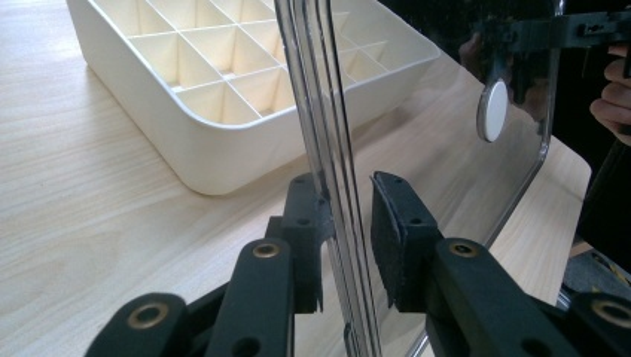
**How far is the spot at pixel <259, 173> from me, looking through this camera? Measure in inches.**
9.6 inches

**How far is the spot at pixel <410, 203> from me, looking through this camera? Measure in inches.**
3.4 inches

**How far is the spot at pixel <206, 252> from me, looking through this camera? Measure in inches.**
8.1 inches

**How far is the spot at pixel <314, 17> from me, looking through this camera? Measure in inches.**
2.8 inches

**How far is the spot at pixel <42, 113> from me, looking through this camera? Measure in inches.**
8.8 inches

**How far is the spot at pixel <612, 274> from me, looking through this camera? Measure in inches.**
59.8 inches

